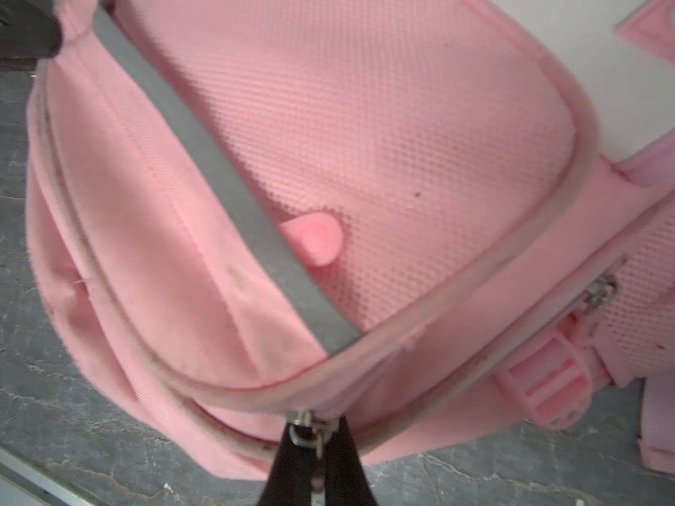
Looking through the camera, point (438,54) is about 8.0 centimeters away.
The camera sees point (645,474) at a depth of 19.9 centimeters.
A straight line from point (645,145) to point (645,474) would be 21.5 centimeters long.
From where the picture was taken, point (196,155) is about 8.0 centimeters away.
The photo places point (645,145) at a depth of 10.8 centimeters.
